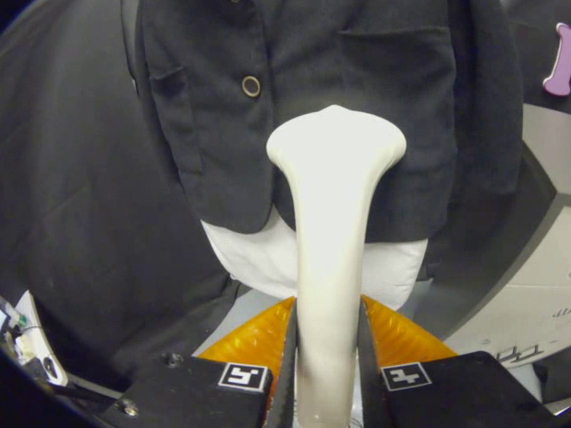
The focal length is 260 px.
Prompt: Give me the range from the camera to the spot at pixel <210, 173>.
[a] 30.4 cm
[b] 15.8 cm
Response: [a]

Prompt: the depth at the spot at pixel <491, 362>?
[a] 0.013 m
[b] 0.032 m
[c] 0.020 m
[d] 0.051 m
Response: [d]

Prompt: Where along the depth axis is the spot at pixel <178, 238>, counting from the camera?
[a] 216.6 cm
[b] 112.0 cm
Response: [b]

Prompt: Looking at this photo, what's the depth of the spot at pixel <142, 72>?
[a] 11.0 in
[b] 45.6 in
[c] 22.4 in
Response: [a]

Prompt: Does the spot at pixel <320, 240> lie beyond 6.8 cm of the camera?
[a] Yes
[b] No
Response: [a]

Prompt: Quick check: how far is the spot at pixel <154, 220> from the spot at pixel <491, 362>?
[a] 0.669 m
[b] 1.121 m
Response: [b]

